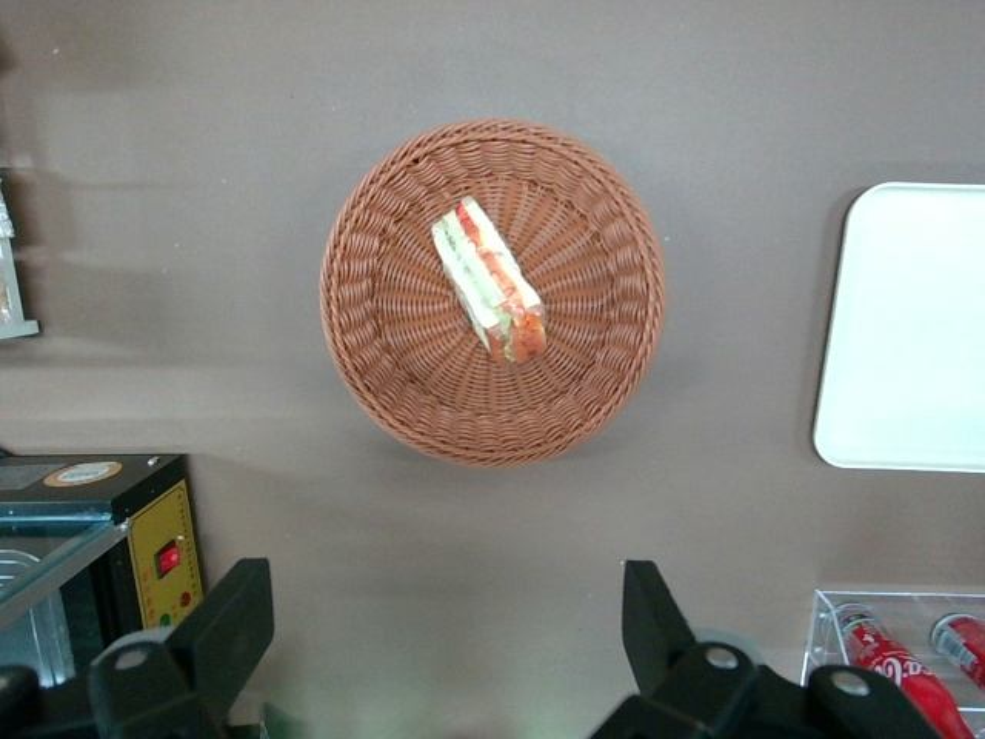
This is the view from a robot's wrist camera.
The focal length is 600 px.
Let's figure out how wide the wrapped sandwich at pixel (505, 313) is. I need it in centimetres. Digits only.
5.1

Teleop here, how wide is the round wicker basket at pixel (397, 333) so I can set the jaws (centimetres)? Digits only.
29.2

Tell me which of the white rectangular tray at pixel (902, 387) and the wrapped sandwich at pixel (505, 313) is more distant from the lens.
white rectangular tray

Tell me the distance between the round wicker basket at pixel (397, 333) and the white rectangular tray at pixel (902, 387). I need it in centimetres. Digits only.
48.1

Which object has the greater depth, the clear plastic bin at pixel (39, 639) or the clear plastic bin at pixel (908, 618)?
clear plastic bin at pixel (908, 618)

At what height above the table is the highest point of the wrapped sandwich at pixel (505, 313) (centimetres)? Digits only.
12.7

